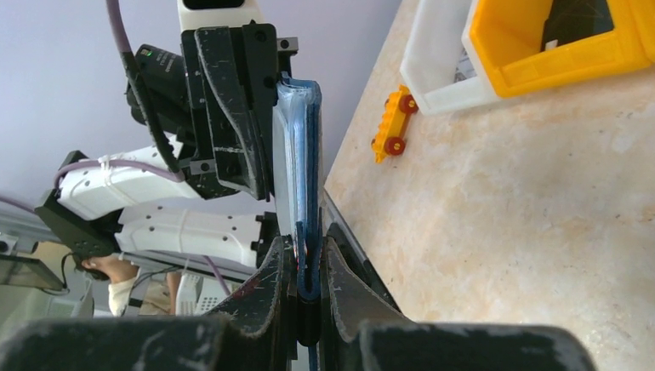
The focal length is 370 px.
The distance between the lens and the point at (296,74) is 77.0 centimetres.
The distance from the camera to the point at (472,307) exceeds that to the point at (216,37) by 10.8 centimetres.
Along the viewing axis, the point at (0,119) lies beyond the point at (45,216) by 25.0 centimetres.
